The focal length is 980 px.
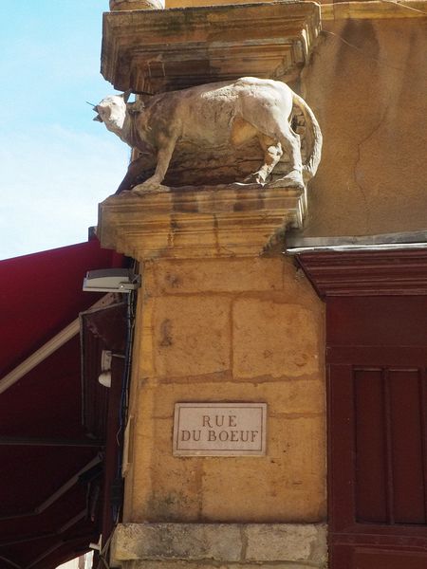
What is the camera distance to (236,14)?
15.9 feet

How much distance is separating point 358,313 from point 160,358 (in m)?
0.90

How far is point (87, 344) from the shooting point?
5438 millimetres

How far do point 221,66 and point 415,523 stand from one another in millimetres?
2388

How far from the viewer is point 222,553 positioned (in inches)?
155

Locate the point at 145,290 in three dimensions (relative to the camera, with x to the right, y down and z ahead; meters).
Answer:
(-0.31, 0.03, 4.54)

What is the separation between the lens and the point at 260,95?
4.62m

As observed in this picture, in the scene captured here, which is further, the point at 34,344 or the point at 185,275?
the point at 34,344

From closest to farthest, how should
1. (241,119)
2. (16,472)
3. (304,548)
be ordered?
(304,548), (241,119), (16,472)

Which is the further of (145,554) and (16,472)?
(16,472)

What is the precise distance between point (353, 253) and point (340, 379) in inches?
21.5

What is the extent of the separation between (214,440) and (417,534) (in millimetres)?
909

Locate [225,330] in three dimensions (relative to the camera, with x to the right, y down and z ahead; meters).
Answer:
(0.05, 0.21, 4.38)

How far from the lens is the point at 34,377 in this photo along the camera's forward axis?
570 cm

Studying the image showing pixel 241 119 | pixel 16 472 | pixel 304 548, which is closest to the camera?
pixel 304 548

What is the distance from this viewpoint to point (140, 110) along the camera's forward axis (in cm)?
478

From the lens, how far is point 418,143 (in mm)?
4711

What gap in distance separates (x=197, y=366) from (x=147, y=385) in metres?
0.24

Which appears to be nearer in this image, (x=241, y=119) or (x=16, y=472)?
(x=241, y=119)

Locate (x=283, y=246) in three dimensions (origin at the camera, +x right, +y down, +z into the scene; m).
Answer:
(0.32, -0.18, 4.53)

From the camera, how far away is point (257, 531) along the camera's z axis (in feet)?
13.0

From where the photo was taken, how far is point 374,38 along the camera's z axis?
197 inches

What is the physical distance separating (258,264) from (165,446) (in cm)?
93
